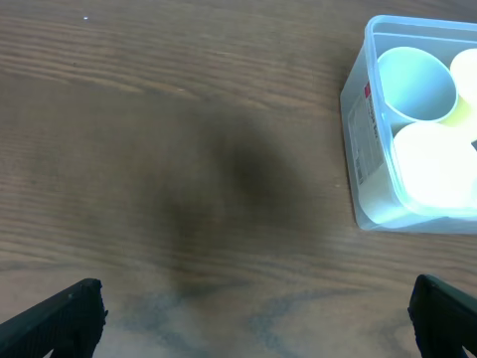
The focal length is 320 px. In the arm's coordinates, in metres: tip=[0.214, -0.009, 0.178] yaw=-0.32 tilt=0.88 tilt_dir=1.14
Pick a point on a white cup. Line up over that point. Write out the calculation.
White cup: pixel (439, 163)
Going straight down, the gripper lands at: (218, 311)
Error right in the picture ≈ 0.158 m
Error up in the picture ≈ 0.103 m
Picture right, in the arm's axes = (cos(yaw), sin(yaw)) = (cos(-0.32), sin(-0.32)) = (0.949, -0.315)
Picture up, in the arm's axes = (-sin(yaw), cos(yaw)) = (0.315, 0.949)
Move = error right × picture right + error up × picture up = 0.158 × (0.949, -0.315) + 0.103 × (0.315, 0.949) = (0.182, 0.048) m
Target = tip + move = (0.214, -0.009) + (0.182, 0.048) = (0.396, 0.039) m
Distance to move = √(0.182² + 0.048²) = 0.188 m
Already lined up (within 0.02 m)? 0.188 ≥ 0.02, so no
